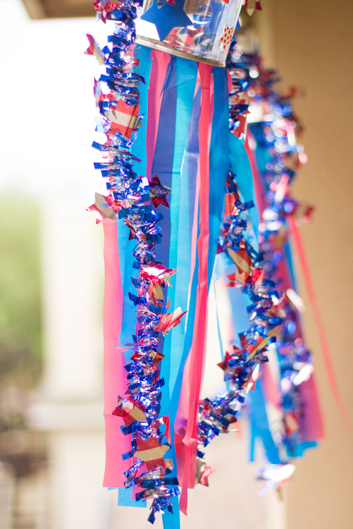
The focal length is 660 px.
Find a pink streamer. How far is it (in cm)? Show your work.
Position in the image: (202, 291)
Edge pixels: (186, 513), (209, 66)
Apparent size = √((209 − 186)² + (513 − 66)²) = 448 px
Real size ≈ 45.0 cm
Depth = focal length × real size / apparent size = 660 × 45.0 / 448 = 66.3 cm
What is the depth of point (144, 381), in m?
0.629
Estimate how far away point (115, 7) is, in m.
0.632
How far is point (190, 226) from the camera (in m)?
0.698
